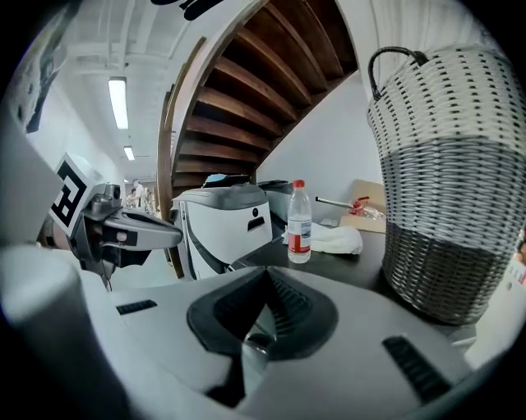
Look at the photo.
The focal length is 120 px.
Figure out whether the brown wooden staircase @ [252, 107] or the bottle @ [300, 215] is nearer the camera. the bottle
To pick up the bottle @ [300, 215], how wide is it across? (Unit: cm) 5.9 cm
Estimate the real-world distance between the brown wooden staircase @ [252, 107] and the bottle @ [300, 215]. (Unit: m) 1.353 m
